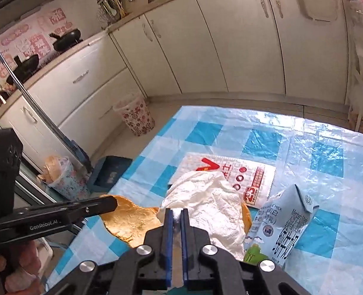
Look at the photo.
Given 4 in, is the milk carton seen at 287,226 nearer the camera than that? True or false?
false
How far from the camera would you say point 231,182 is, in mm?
239 mm
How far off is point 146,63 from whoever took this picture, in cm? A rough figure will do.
126 cm
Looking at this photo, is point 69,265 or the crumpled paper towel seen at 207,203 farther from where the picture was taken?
point 69,265
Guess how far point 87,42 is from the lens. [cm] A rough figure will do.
102 cm
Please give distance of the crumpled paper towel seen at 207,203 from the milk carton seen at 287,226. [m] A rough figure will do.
0.08 m
